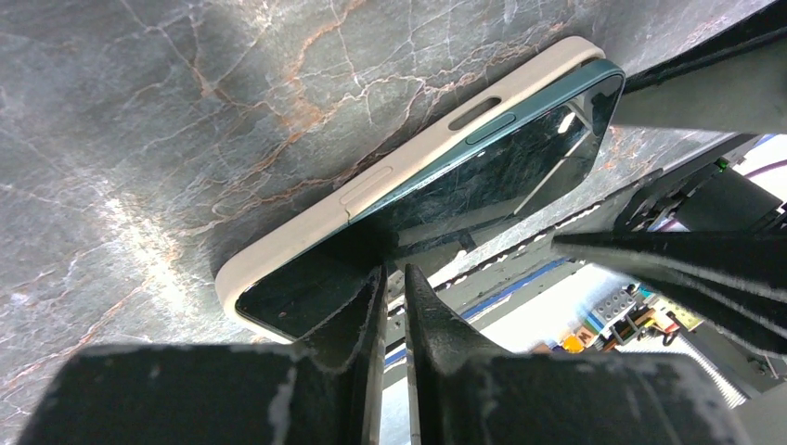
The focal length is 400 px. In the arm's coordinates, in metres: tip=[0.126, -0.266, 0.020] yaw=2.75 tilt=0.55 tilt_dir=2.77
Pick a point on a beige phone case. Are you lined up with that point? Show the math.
Beige phone case: at (302, 232)
Where the gripper would land: (373, 244)
Error right in the picture ≈ -0.027 m
Error up in the picture ≈ 0.034 m
Picture right, in the arm's axes = (cos(yaw), sin(yaw)) = (cos(2.75), sin(2.75)) = (-0.924, 0.382)
Picture up, in the arm's axes = (-sin(yaw), cos(yaw)) = (-0.382, -0.924)
Move = error right × picture right + error up × picture up = -0.027 × (-0.924, 0.382) + 0.034 × (-0.382, -0.924) = (0.012, -0.042) m
Target = tip + move = (0.126, -0.266) + (0.012, -0.042) = (0.138, -0.308) m
Distance to move = √(0.012² + (-0.042)²) = 0.044 m
Lined up (within 0.02 m)? 0.044 ≥ 0.02, so no
